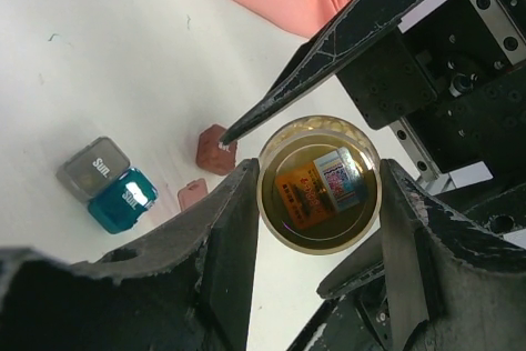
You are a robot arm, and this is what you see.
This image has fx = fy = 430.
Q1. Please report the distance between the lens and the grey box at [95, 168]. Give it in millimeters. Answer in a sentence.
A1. Relative to the camera, the grey box at [95, 168] sits at a depth of 277 mm.

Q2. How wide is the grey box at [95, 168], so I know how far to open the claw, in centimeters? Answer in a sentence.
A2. A grasp on the grey box at [95, 168] requires a jaw opening of about 2.8 cm.

